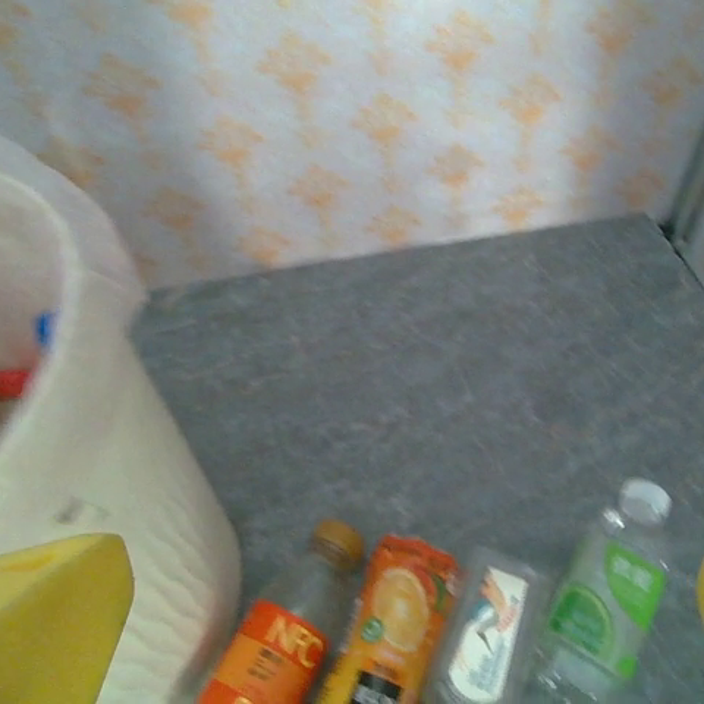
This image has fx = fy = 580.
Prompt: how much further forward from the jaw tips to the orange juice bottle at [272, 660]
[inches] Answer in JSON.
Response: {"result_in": 6.3}

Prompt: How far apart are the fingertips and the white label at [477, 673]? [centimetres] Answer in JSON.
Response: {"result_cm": 29.9}

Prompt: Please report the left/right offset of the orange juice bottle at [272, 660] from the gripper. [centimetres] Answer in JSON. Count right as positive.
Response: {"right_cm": -8.7}

